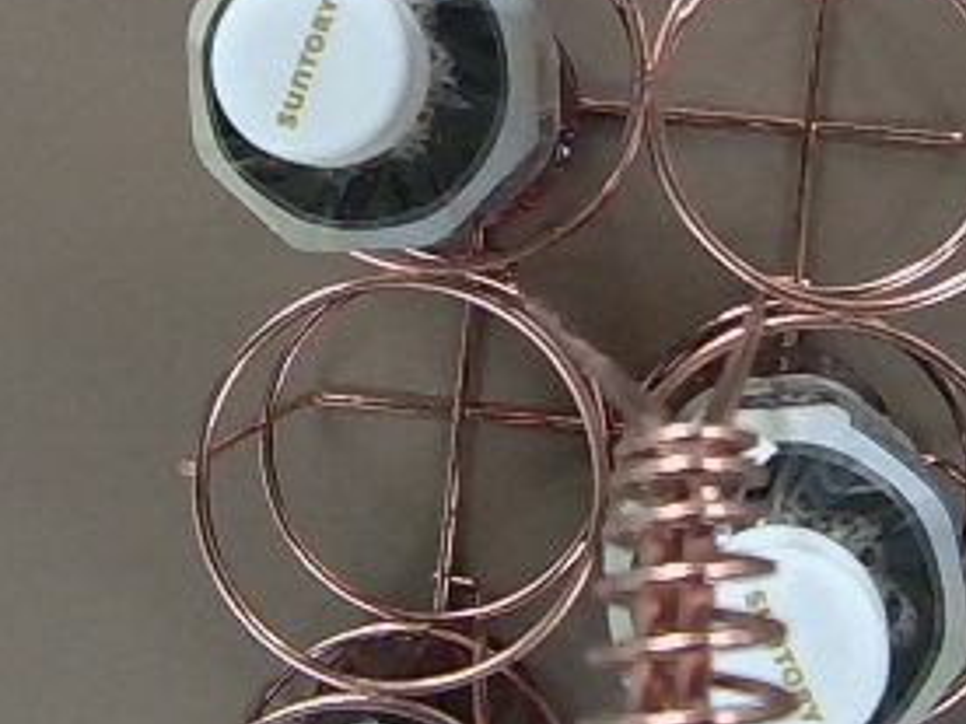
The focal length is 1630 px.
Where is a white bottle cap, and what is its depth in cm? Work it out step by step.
Position in the image: (316, 47)
Endpoints: (211, 64), (428, 64)
Span in pixels = 428 - 211 = 217 px
True span: about 3.1 cm
Depth = focal length * true span / span in pixels = 1630 * 3.1 / 217 = 23.3 cm
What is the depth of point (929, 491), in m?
0.280
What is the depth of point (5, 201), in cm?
46.0
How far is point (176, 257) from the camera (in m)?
0.456
